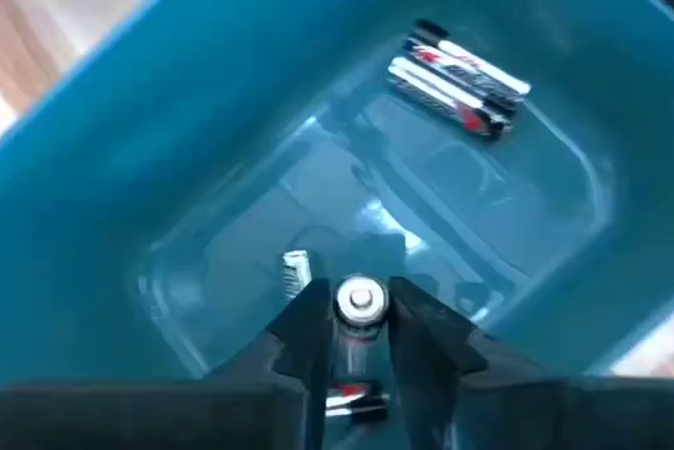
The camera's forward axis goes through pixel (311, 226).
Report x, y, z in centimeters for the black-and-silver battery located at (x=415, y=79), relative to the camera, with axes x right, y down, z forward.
[3.8, -5.7, 15.4]
